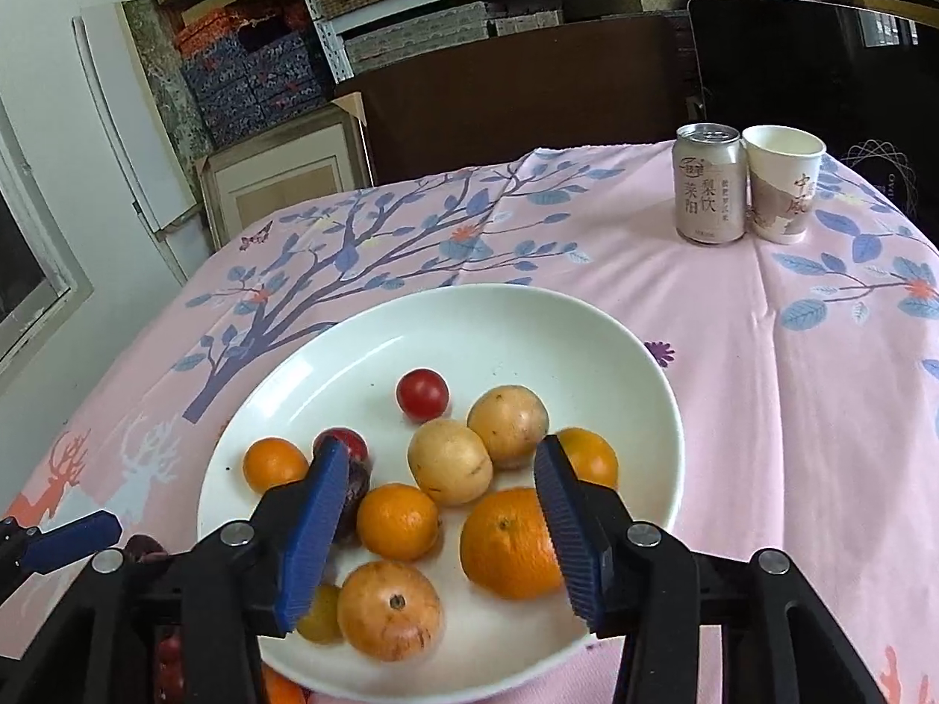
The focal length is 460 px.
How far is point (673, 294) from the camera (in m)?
0.299
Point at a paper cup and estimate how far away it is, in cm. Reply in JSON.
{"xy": [782, 157], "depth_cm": 25.2}
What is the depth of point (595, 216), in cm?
40.7
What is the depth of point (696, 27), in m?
0.713
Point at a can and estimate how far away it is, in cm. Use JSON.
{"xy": [707, 153], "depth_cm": 28.8}
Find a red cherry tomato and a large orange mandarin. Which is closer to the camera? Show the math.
Red cherry tomato: pixel (422, 393), depth ≈ 25.3 cm
Large orange mandarin: pixel (508, 554), depth ≈ 15.4 cm
Depths: 15.4 < 25.3
Answer: large orange mandarin
